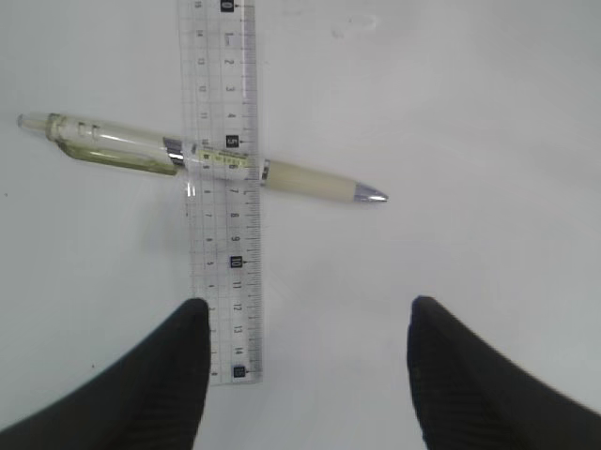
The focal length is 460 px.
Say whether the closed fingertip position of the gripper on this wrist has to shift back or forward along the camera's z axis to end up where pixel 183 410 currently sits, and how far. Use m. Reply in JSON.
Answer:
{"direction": "back", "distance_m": 0.023}

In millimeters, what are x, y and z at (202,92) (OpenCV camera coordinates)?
(-39, -46, 182)

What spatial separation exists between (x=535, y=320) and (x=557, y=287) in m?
0.019

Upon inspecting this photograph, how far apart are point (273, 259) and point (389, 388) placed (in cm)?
8.1

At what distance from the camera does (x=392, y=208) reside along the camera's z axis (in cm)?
20.8

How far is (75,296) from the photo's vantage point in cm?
19.0

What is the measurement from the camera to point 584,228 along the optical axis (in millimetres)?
225

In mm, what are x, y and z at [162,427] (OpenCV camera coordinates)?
(-25, 40, 85)

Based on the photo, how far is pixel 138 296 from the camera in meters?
0.193

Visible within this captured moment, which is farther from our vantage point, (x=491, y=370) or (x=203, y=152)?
(x=203, y=152)

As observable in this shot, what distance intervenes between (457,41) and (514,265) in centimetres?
10.7

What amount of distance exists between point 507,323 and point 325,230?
0.329ft

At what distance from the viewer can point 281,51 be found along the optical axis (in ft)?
0.638

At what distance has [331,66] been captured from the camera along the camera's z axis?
19.8cm

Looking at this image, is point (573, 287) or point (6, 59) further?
point (573, 287)

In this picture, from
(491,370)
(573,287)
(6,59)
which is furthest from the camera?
(573,287)

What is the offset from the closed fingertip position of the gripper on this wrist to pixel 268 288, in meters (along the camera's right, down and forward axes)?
(-0.017, 0.003, 0.081)

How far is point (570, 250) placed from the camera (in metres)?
0.224

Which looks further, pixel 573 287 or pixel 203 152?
pixel 573 287

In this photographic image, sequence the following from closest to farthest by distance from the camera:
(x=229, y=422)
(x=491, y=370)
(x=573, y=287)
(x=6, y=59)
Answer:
1. (x=491, y=370)
2. (x=6, y=59)
3. (x=229, y=422)
4. (x=573, y=287)

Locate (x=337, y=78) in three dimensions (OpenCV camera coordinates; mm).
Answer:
(15, -56, 199)

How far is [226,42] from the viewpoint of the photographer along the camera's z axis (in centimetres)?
17.9

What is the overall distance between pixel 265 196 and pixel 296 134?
0.098 ft

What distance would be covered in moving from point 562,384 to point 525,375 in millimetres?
180

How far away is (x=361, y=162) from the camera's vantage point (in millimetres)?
204

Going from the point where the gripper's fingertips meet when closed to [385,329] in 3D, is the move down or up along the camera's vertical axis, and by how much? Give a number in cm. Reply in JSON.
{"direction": "down", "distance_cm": 2.3}

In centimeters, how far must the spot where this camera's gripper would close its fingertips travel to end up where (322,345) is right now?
9.2
